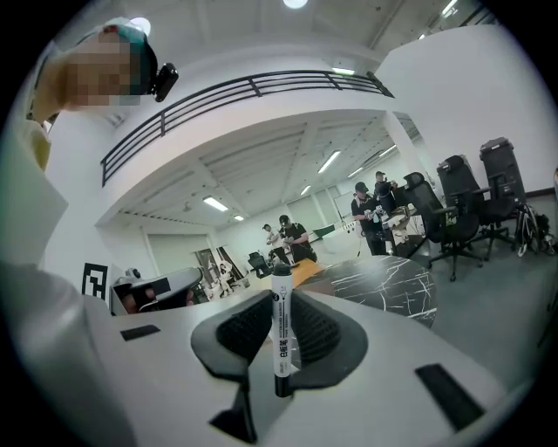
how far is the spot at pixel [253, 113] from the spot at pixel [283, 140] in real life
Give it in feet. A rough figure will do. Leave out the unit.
3

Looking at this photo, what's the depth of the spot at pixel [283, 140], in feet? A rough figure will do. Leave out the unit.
7

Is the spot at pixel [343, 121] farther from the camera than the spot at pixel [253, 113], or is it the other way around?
spot at pixel [343, 121]

